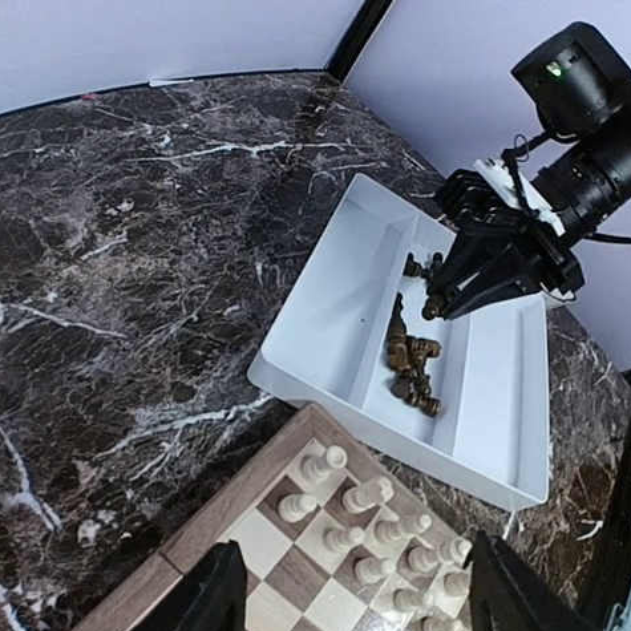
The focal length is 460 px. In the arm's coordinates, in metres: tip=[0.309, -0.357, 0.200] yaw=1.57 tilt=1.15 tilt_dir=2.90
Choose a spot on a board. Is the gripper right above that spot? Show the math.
Board: at (307, 591)
Going straight down, the gripper lands at: (203, 593)
Error right in the picture ≈ 0.054 m
Error up in the picture ≈ 0.006 m
Picture right, in the arm's axes = (cos(yaw), sin(yaw)) = (cos(1.57), sin(1.57)) = (0.001, 1.000)
Picture up, in the arm's axes = (-sin(yaw), cos(yaw)) = (-1.000, 0.001)
Move = error right × picture right + error up × picture up = 0.054 × (0.001, 1.000) + 0.006 × (-1.000, 0.001) = (-0.006, 0.054) m
New position = tip + move = (0.309, -0.357) + (-0.006, 0.054) = (0.303, -0.303) m
Distance to move = √((-0.006)² + 0.054²) = 0.054 m
Lined up (within 0.02 m)? 0.054 ≥ 0.02, so no
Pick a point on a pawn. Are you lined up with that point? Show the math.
Pawn: at (295, 505)
Going straight down, the gripper lands at: (203, 593)
Error right in the picture ≈ 0.037 m
Error up in the picture ≈ 0.052 m
Picture right, in the arm's axes = (cos(yaw), sin(yaw)) = (cos(1.57), sin(1.57)) = (0.001, 1.000)
Picture up, in the arm's axes = (-sin(yaw), cos(yaw)) = (-1.000, 0.001)
Move = error right × picture right + error up × picture up = 0.037 × (0.001, 1.000) + 0.052 × (-1.000, 0.001) = (-0.052, 0.037) m
New position = tip + move = (0.309, -0.357) + (-0.052, 0.037) = (0.257, -0.320) m
Distance to move = √((-0.052)² + 0.037²) = 0.064 m
Lined up (within 0.02 m)? 0.064 ≥ 0.02, so no
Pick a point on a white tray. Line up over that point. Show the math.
White tray: at (322, 355)
Going straight down, the gripper lands at: (203, 593)
Error right in the picture ≈ 0.067 m
Error up in the picture ≈ 0.186 m
Picture right, in the arm's axes = (cos(yaw), sin(yaw)) = (cos(1.57), sin(1.57)) = (0.001, 1.000)
Picture up, in the arm's axes = (-sin(yaw), cos(yaw)) = (-1.000, 0.001)
Move = error right × picture right + error up × picture up = 0.067 × (0.001, 1.000) + 0.186 × (-1.000, 0.001) = (-0.186, 0.067) m
New position = tip + move = (0.309, -0.357) + (-0.186, 0.067) = (0.123, -0.290) m
Distance to move = √((-0.186)² + 0.067²) = 0.198 m
Lined up to begin with (within 0.02 m)? 0.198 ≥ 0.02, so no
